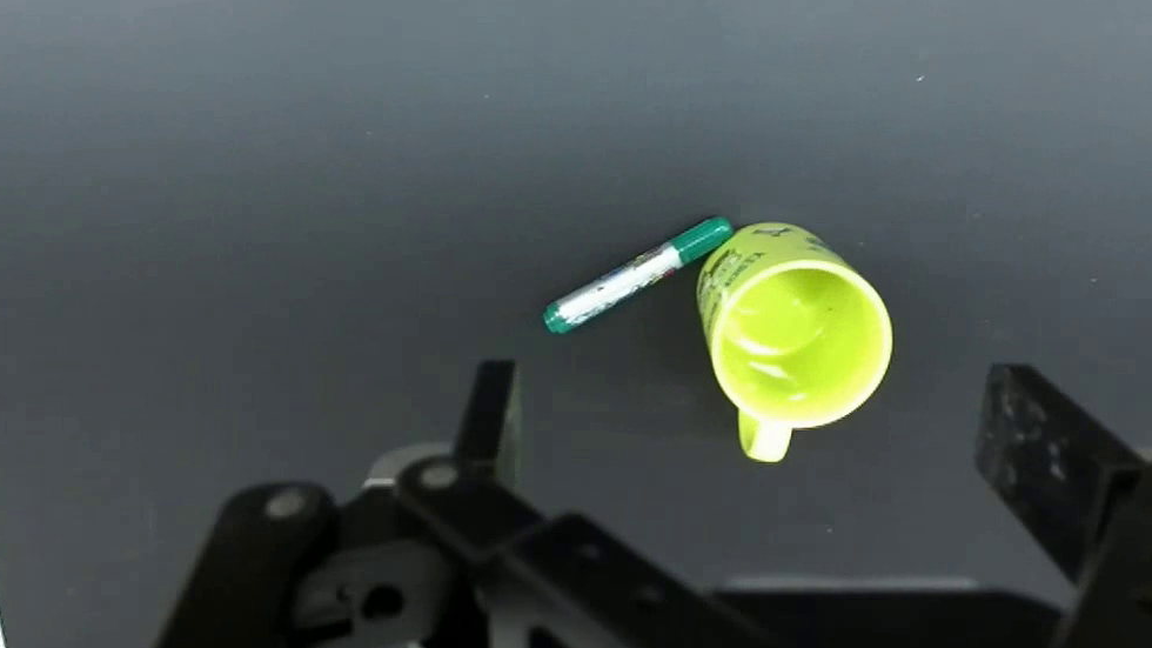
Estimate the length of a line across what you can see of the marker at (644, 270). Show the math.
Real span ≈ 12.0 cm
Edges: (546, 325), (729, 223)
Span in pixels = √((729 - 546)² + (325 - 223)²) = 210 px
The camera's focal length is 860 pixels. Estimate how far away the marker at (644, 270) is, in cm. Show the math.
Distance = focal length · real span / span in pixels = 860 · 12.0 / 210 = 49.1 cm
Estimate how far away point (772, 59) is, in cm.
47.3
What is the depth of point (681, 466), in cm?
54.9
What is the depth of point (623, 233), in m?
0.504
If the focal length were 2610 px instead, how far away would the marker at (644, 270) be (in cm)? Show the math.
Distance = focal length · real span / span in pixels = 2610 · 12.0 / 210 = 149.1 cm
